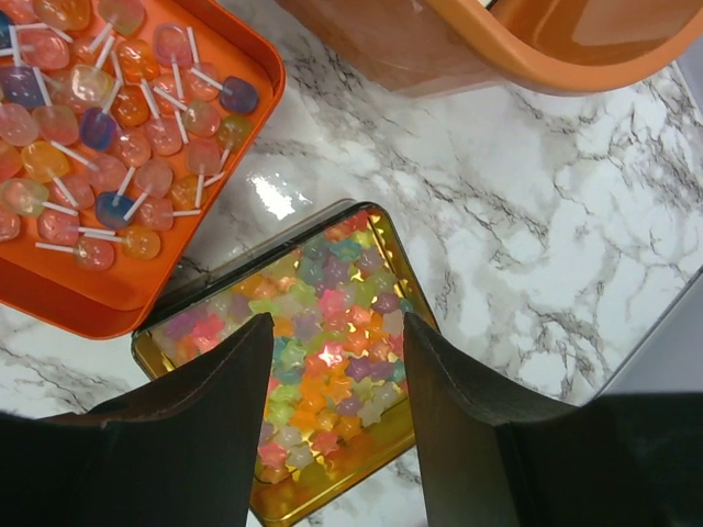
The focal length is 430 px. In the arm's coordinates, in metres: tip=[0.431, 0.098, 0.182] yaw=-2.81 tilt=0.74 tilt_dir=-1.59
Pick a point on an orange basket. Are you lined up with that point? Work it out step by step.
Orange basket: pixel (103, 304)
Where the gripper would land if lowered vertically: (278, 255)
Error right in the image: about -0.110 m
Error up in the image: about -0.025 m
Image right, in the arm's axes = (cos(yaw), sin(yaw)) = (cos(-2.81), sin(-2.81)) = (-0.946, -0.326)
Image up, in the arm's axes = (-sin(yaw), cos(yaw)) = (0.326, -0.946)
Move = error right * image right + error up * image up = -0.110 * (-0.946, -0.326) + (-0.025) * (0.326, -0.946) = (0.096, 0.060) m
Target = tip + move = (0.431, 0.098) + (0.096, 0.060) = (0.527, 0.158) m
Distance to move = sqrt(0.096^2 + 0.060^2) = 0.113 m
Lined up (within 0.02 m)? 0.113 >= 0.02, so no
